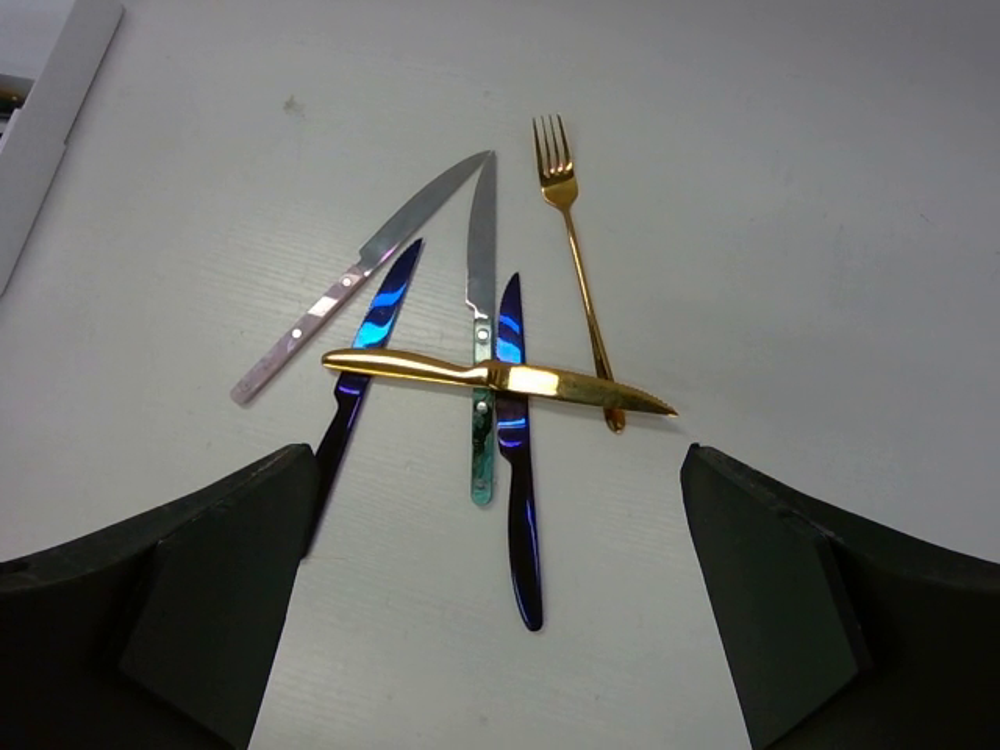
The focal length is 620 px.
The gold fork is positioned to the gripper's right.
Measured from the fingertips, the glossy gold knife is twenty-two centimetres away.
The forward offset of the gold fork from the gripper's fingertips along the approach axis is thirty centimetres.
